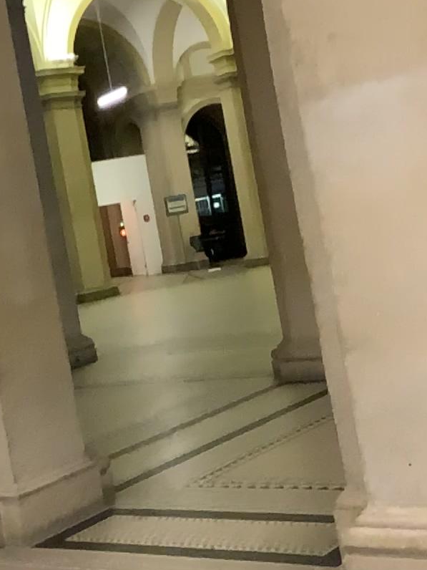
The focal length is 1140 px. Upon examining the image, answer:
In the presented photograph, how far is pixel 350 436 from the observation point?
4191 mm

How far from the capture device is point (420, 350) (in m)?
3.97

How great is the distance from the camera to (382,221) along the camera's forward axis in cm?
397

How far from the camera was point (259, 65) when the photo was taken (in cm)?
432

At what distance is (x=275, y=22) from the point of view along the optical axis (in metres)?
4.16

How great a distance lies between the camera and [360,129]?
396cm
